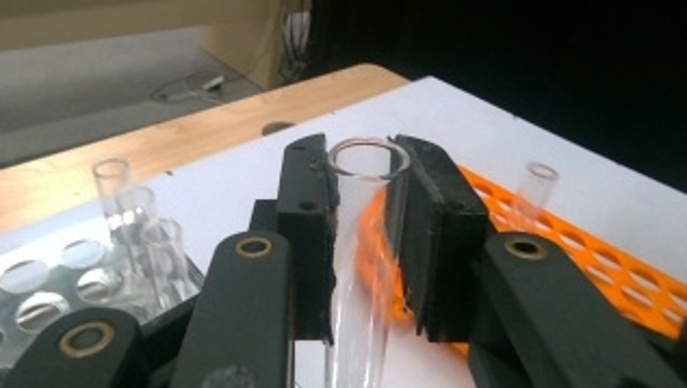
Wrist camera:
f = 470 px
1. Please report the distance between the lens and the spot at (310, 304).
3.4 inches
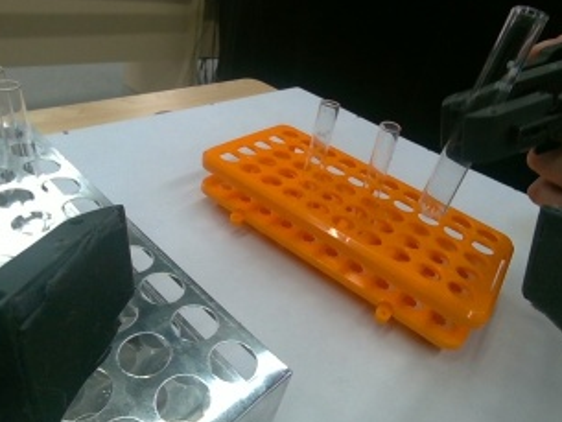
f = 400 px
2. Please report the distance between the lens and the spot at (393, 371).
10.0 inches
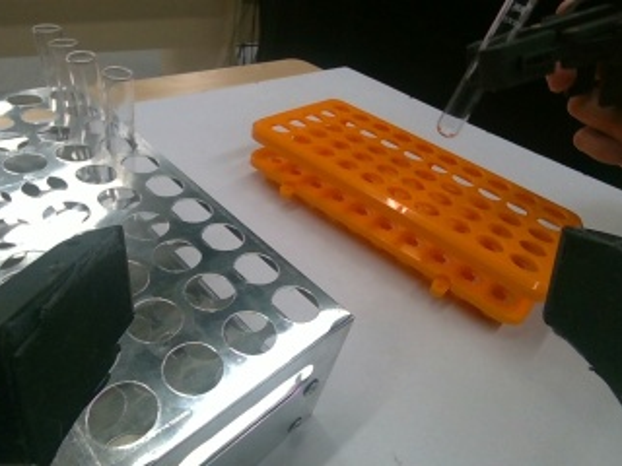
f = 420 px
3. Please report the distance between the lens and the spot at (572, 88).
11.2 inches
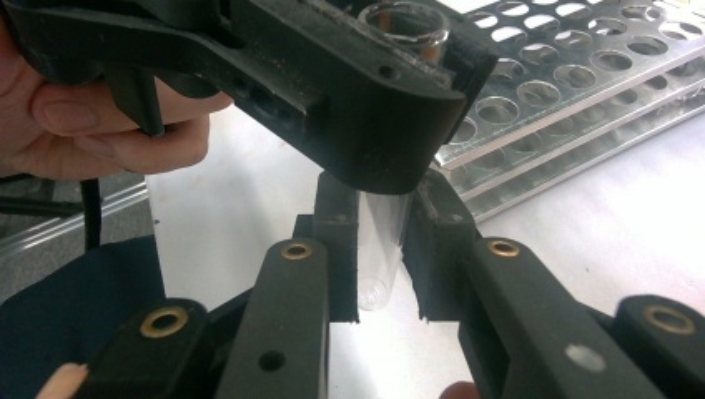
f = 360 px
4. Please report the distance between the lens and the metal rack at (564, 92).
6.7 inches
